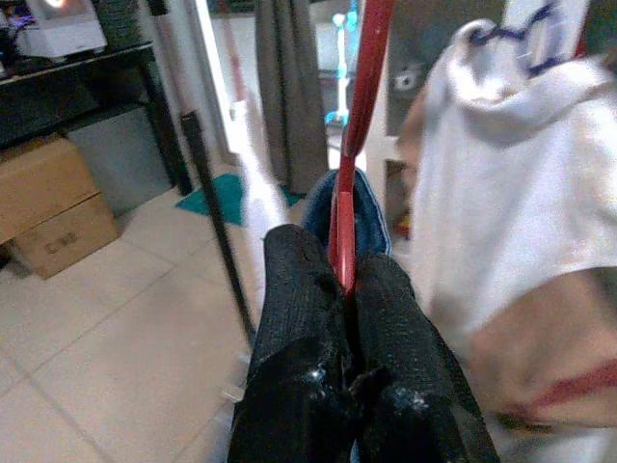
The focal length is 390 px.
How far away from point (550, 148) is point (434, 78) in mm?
223

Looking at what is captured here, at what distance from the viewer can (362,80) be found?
7.4 centimetres

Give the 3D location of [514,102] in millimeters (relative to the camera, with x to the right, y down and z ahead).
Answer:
(145, -88, 275)

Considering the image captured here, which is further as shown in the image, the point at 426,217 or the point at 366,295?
the point at 426,217

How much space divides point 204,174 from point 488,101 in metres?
0.402

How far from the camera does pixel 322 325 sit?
6.4cm

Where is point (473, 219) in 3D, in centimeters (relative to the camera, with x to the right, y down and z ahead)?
(15.9, -0.8, 37.5)

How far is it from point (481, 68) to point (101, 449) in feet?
3.542

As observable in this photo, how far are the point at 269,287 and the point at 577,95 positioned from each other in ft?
0.805

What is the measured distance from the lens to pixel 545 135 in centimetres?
26.6

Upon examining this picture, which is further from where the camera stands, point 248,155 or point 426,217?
point 426,217

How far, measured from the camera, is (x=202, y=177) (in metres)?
0.588

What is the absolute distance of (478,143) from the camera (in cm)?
35.3

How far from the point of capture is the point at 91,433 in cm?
95.2

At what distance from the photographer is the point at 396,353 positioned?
0.202 feet

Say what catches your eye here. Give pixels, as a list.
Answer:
- red hanger (349, 145)

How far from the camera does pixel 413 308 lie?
0.071 metres

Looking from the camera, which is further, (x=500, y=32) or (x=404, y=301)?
(x=500, y=32)
